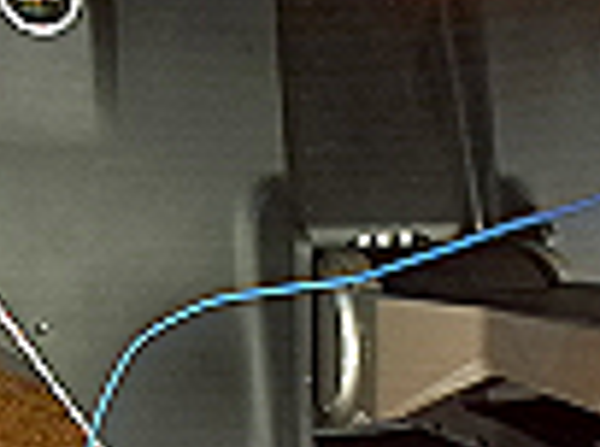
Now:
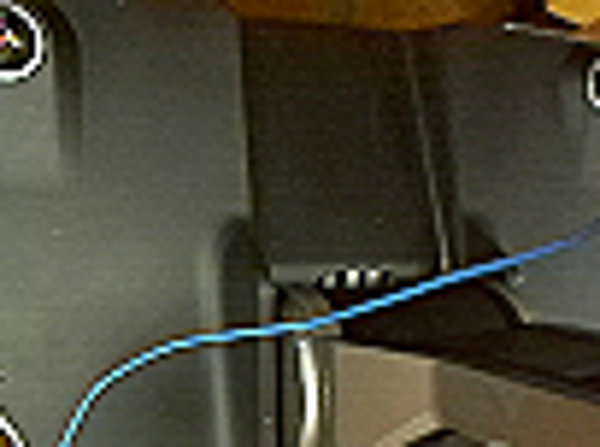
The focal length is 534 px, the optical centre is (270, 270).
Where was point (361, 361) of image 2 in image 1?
[405, 313]
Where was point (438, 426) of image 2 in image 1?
[488, 373]
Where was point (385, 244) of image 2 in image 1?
[420, 204]
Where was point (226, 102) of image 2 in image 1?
[262, 59]
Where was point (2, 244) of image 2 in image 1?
[42, 200]
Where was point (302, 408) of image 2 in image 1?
[340, 364]
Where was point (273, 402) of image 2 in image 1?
[309, 360]
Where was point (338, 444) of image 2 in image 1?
[379, 395]
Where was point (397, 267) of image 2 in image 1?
[430, 229]
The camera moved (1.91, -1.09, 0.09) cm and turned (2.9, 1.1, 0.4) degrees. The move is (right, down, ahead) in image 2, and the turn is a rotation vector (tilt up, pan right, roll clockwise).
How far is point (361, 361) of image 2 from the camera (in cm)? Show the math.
Same point in image 1: (405, 313)
Lens distortion: small
Without the rotation = (405, 313) rotated by (-2.9, -1.1, -0.4) degrees = (395, 339)
Parallax in x = 395 - 361 = 34 px
Pixels from centre = 395 - 270 = 125 px
Depth = (focal length × move right - pixels from centre × move ahead) / parallax = (534 × 1.91 - 125 × 0.09) / 34 = (1019.94 - 11.25) / 34 = 1008.69 / 34 = 29.7 cm
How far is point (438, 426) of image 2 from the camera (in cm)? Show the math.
Same point in image 1: (488, 373)
Lens distortion: small
Without the rotation = (488, 373) rotated by (-2.9, -1.1, -0.4) degrees = (479, 399)
Parallax in x = 479 - 438 = 41 px
Pixels from centre = 479 - 270 = 209 px
Depth = (focal length × move right - pixels from centre × move ahead) / parallax = (534 × 1.91 - 209 × 0.09) / 41 = (1019.94 - 18.81) / 41 = 1001.13 / 41 = 24.4 cm
